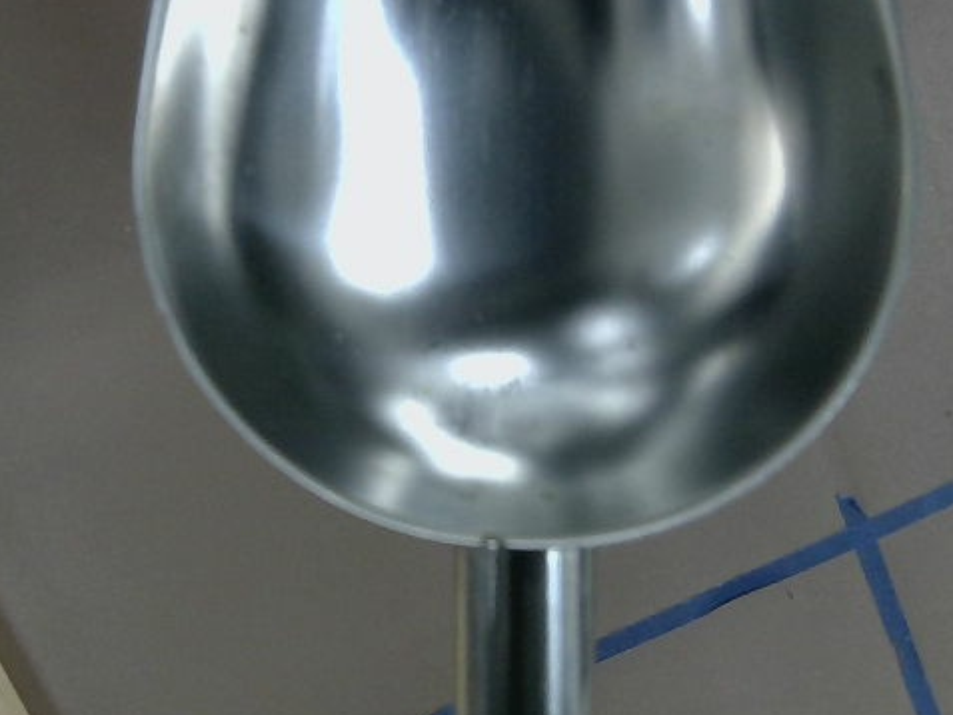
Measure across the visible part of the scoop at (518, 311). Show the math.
Real size ≈ 8.0 cm
Endpoints: (164, 311), (886, 311)
Apparent size = 886 - 164 = 722 px
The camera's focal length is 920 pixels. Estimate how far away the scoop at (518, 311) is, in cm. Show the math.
Depth = focal length · real size / apparent size = 920 · 8.0 / 722 = 10.2 cm
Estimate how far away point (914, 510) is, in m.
0.389
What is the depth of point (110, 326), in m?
0.348
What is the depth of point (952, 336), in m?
0.381
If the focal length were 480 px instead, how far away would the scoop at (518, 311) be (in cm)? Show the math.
Depth = focal length · real size / apparent size = 480 · 8.0 / 722 = 5.3 cm
